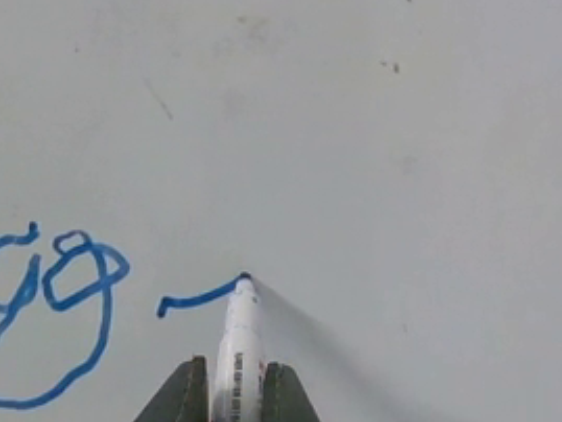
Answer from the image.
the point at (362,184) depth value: 210 mm
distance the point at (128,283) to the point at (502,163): 101 mm
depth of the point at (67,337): 223 mm
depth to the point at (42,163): 213 mm
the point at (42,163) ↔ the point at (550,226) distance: 131 mm
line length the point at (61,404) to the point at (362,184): 104 mm
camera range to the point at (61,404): 227 mm
